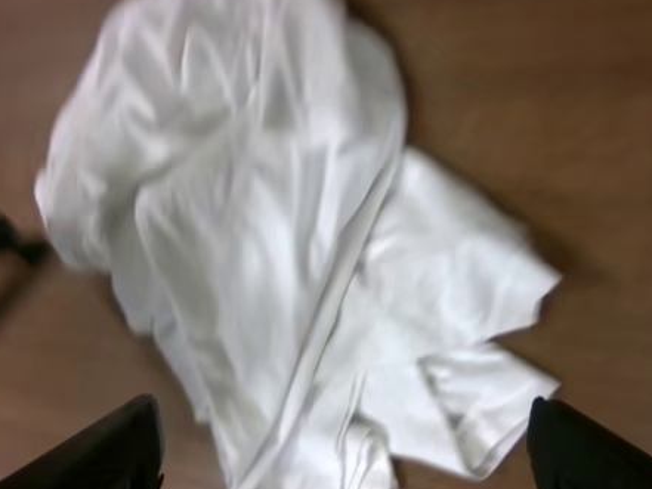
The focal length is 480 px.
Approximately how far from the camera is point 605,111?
0.720 feet

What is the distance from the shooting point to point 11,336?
440 mm

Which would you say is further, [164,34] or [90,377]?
[90,377]

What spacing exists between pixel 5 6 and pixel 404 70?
344 millimetres

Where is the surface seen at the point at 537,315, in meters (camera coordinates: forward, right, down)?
(0.241, 0.109, 0.037)

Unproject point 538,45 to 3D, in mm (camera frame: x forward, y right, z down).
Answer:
(229, 105, -99)

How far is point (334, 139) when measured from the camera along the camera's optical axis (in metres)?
0.241

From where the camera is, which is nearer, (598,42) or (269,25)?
(598,42)

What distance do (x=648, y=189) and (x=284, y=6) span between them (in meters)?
0.203

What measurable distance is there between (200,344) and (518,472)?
0.190 metres

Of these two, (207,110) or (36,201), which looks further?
(36,201)

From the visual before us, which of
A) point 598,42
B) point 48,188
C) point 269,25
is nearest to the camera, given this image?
point 598,42

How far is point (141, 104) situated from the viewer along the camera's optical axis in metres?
0.284

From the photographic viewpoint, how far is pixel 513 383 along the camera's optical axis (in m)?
0.250

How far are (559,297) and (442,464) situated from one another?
113 mm

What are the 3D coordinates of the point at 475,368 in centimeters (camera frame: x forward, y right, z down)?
(25.9, 8.2, 6.8)

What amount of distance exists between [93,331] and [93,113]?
173 mm

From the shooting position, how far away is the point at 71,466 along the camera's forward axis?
67 millimetres

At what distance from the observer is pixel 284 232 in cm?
25.4

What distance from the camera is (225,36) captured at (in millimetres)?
271

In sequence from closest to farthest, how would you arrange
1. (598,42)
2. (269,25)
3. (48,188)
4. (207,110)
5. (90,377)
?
1. (598,42)
2. (269,25)
3. (207,110)
4. (48,188)
5. (90,377)

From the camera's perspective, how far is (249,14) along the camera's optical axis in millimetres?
270

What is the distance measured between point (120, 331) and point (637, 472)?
37.6 cm
